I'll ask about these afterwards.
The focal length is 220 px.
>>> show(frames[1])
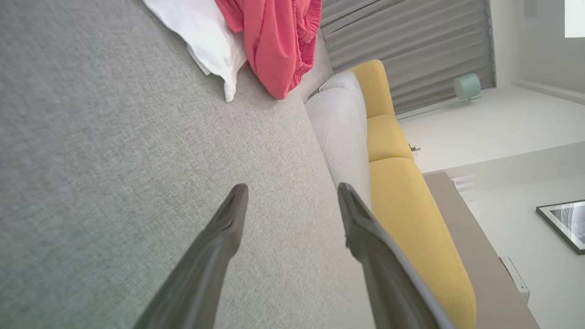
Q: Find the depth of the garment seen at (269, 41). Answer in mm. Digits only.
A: 190
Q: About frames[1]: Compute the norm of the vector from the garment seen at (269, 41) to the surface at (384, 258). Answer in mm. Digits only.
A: 192
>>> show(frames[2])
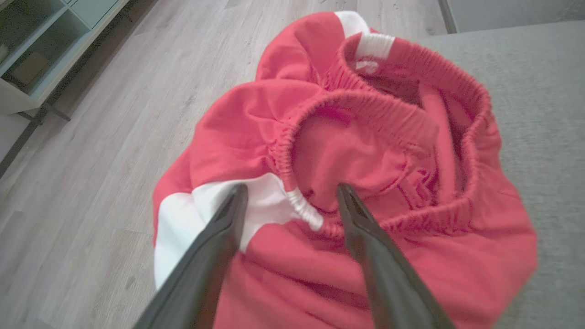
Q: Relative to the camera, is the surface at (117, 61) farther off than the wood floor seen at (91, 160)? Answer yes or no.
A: Yes
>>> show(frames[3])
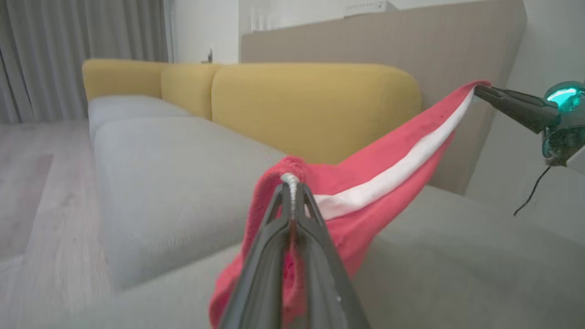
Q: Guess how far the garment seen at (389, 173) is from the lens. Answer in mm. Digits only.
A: 174
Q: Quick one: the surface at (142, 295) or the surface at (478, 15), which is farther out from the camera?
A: surface at (478, 15)
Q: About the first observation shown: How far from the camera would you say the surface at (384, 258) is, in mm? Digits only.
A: 68
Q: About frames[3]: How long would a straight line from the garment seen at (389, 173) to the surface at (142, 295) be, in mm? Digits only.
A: 294
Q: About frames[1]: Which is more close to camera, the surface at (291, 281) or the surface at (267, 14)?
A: surface at (267, 14)
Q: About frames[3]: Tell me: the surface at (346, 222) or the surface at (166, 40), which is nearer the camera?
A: surface at (346, 222)
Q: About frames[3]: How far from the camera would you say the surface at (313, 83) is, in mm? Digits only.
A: 772
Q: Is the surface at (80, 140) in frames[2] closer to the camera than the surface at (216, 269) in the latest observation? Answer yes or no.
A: No
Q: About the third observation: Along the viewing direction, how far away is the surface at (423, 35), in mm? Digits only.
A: 751
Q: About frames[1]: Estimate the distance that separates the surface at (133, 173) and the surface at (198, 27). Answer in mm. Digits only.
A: 114
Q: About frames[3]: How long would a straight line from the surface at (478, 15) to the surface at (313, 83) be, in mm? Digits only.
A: 529
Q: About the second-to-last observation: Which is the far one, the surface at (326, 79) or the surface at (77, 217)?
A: surface at (77, 217)
